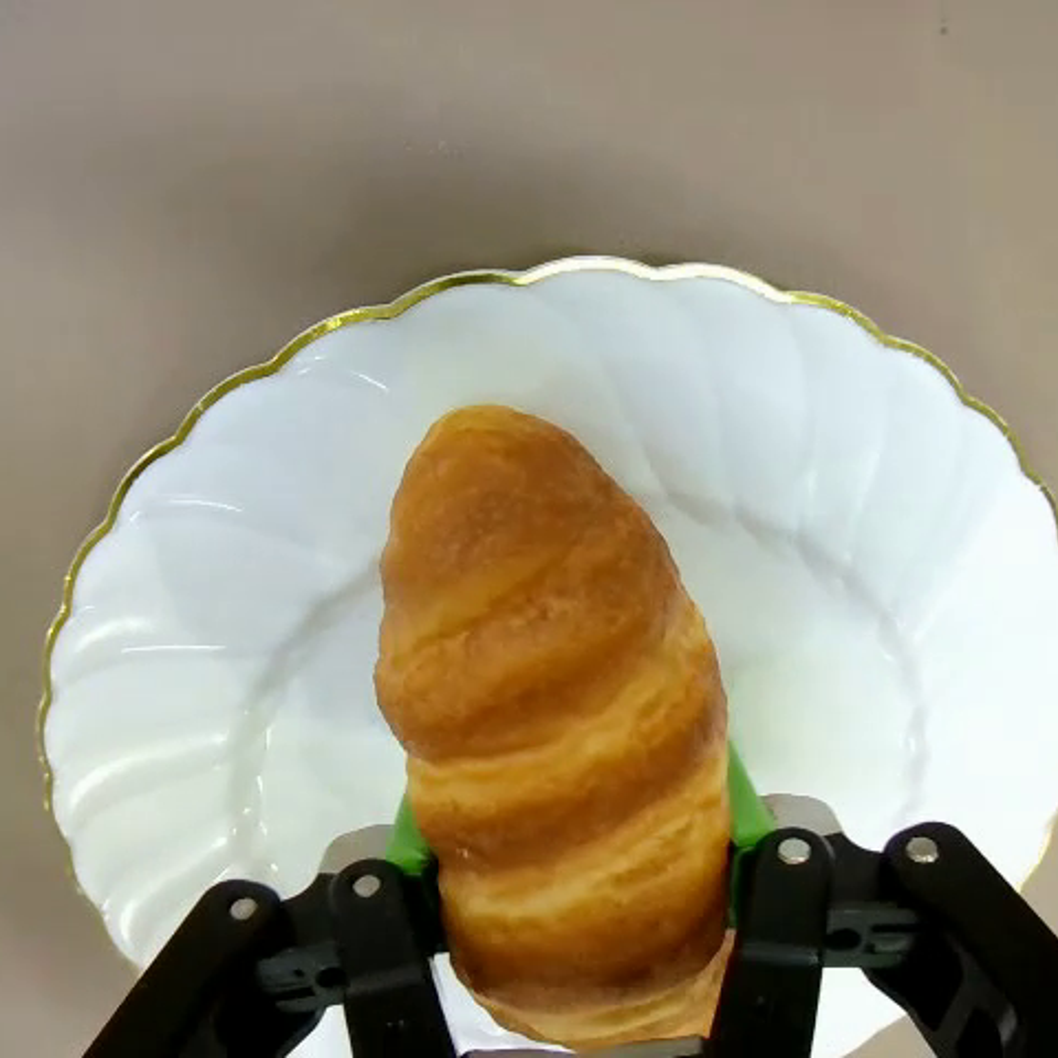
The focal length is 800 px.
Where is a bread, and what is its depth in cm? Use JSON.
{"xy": [541, 704], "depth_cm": 10.2}
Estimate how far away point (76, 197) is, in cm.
11.6
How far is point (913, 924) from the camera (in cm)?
8.6
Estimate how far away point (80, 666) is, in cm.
13.0
